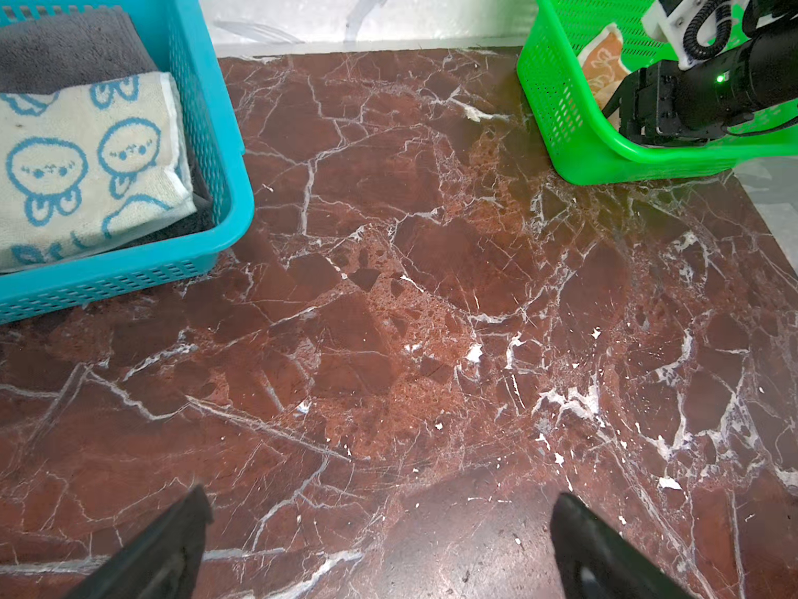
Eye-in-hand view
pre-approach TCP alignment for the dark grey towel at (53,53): 24.6 cm left, 13.3 cm up
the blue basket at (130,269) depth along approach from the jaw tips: 12.9 cm
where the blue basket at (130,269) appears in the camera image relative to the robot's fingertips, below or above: above
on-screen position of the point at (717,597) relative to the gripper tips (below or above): below
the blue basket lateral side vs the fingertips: left
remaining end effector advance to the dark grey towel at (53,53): 26.7 cm
